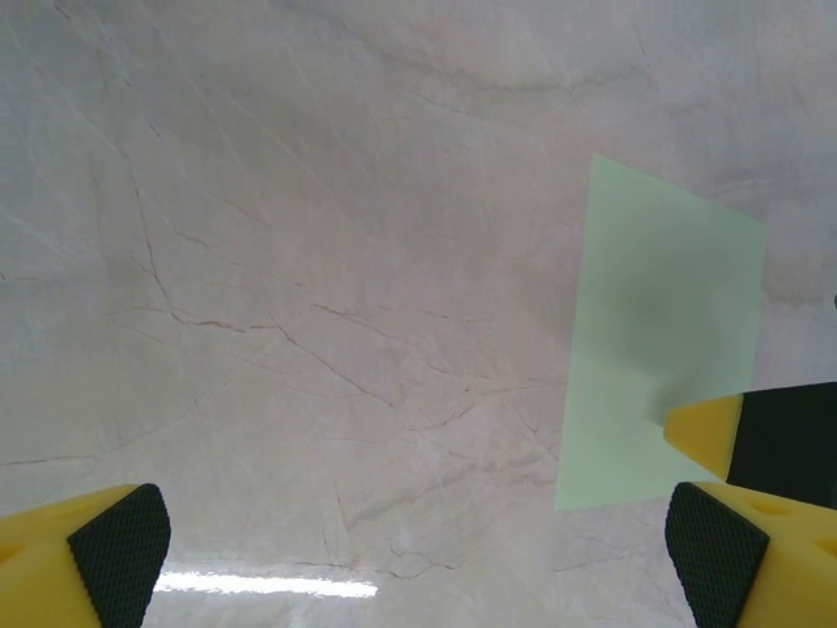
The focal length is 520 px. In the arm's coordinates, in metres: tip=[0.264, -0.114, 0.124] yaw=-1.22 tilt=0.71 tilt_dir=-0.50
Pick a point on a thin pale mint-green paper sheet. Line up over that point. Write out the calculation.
Thin pale mint-green paper sheet: pixel (670, 287)
Spot straight below the gripper: (248, 412)
Offset right in the picture ≈ 0.251 m
Offset up in the picture ≈ 0.049 m
Picture right, in the arm's axes = (cos(yaw), sin(yaw)) = (cos(-1.22), sin(-1.22)) = (0.344, -0.939)
Picture up, in the arm's axes = (-sin(yaw), cos(yaw)) = (0.939, 0.344)
Move = offset right × picture right + offset up × picture up = 0.251 × (0.344, -0.939) + 0.049 × (0.939, 0.344) = (0.132, -0.219) m
New position = tip + move = (0.264, -0.114) + (0.132, -0.219) = (0.396, -0.333) m
Distance to move = √(0.132² + (-0.219)²) = 0.256 m
Lined up before moving (within 0.02 m)? 0.256 ≥ 0.02, so no
